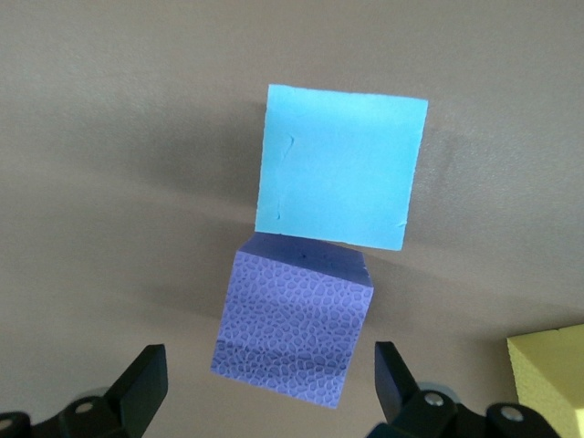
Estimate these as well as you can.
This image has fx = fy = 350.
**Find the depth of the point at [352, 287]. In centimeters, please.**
14.8 cm

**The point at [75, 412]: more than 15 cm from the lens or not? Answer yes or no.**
No

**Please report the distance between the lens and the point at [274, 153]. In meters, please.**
0.142 m

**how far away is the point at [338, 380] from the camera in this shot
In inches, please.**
6.1 in

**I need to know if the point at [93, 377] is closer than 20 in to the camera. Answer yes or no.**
Yes

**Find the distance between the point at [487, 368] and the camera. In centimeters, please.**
20.8 cm

